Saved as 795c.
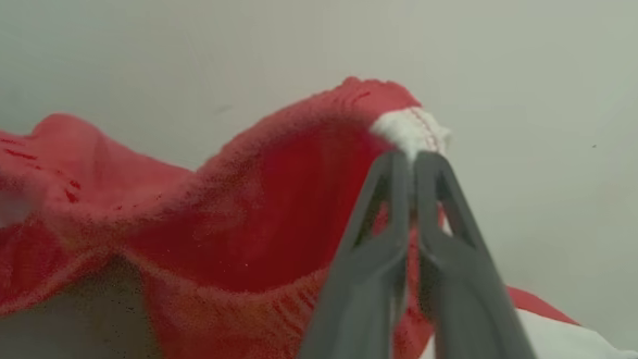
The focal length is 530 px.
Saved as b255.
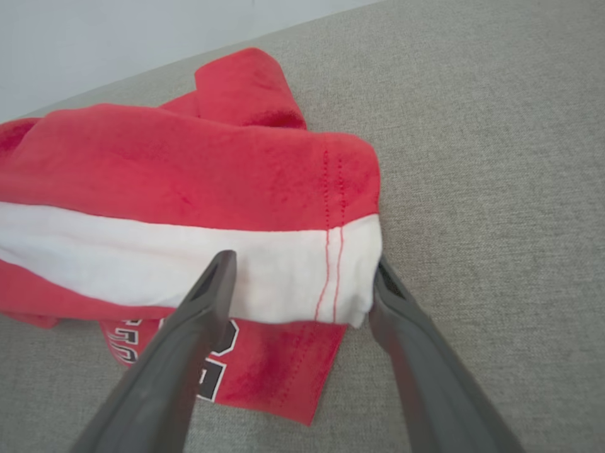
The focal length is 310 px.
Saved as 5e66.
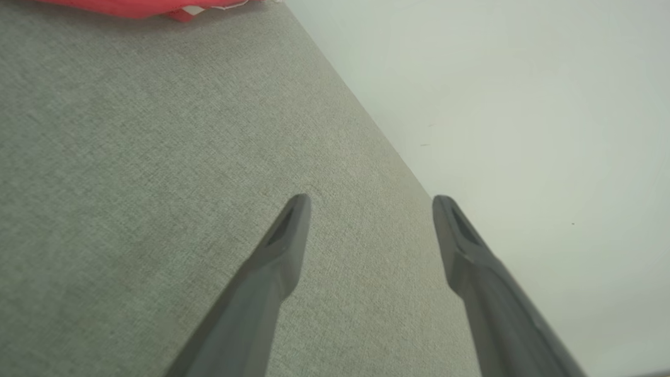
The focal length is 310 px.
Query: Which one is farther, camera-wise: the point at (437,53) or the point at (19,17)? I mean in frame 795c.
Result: point at (437,53)
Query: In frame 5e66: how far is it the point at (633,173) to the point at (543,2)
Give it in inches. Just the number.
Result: 16.8
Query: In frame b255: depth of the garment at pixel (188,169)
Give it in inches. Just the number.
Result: 5.7
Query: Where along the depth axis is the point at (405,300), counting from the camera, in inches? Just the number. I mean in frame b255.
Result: 3.3
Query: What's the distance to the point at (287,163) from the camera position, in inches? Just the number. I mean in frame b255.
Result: 4.9
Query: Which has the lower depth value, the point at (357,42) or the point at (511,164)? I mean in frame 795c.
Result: point at (357,42)
